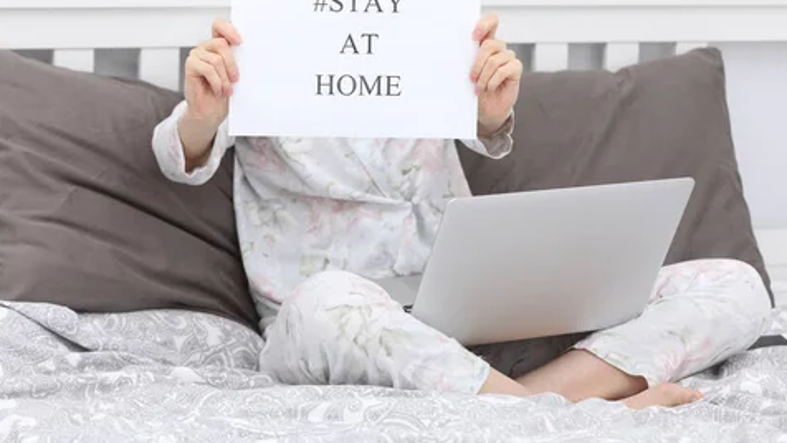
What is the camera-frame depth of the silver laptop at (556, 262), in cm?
275.1
